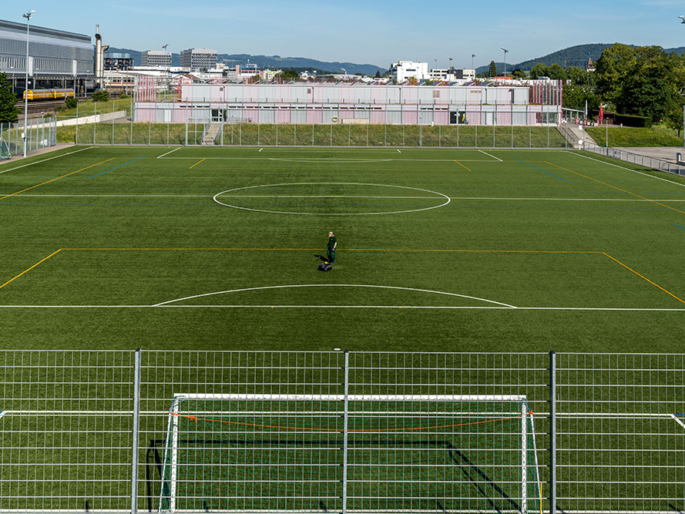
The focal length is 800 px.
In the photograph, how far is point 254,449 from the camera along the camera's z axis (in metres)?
13.9

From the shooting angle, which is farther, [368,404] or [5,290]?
[5,290]

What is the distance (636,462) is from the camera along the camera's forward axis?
14872 mm

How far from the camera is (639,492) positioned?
1354 centimetres

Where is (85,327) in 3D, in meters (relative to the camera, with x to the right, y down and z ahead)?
(-7.50, 2.05, 23.39)

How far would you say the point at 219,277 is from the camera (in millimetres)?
30112

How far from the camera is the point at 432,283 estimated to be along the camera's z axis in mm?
29608

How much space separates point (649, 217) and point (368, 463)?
36.5 meters

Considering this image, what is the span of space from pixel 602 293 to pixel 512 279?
3491 millimetres

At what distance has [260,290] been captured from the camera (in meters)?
28.2

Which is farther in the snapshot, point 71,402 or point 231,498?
point 71,402

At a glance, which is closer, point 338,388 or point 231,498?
point 231,498

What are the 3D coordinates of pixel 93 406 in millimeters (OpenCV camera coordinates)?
(-5289, 3176, 17018)

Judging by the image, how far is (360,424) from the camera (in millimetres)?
15469

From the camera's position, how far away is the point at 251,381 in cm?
1849

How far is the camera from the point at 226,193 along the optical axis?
53.5 m

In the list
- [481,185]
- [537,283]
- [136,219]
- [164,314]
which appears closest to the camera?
[164,314]

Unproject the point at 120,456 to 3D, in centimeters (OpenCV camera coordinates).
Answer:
(-393, 354, 1420)

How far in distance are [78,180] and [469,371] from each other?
1855 inches

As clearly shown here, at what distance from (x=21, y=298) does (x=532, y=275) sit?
1862cm

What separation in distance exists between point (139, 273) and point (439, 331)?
1281 cm

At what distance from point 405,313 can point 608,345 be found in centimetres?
632

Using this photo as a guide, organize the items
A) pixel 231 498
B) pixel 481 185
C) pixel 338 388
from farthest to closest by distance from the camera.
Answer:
1. pixel 481 185
2. pixel 338 388
3. pixel 231 498
